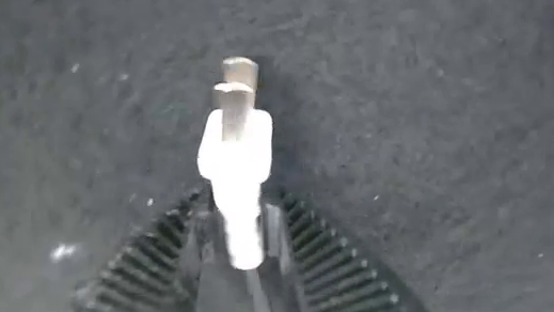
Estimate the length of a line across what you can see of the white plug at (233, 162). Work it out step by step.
True size ≈ 1.6 cm
Edge pixels: (197, 162), (270, 164)
Apparent size = sqrt((270 - 197)^2 + (164 - 162)^2) = 73 px
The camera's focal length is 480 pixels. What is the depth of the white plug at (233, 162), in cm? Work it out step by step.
Distance from the camera = focal length * true size / apparent size = 480 * 1.6 / 73 = 10.5 cm
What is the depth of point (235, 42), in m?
0.106
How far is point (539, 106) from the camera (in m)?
0.113
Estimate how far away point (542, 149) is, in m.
0.119
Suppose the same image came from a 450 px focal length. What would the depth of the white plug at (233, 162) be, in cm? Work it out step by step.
Distance from the camera = focal length * true size / apparent size = 450 * 1.6 / 73 = 9.9 cm
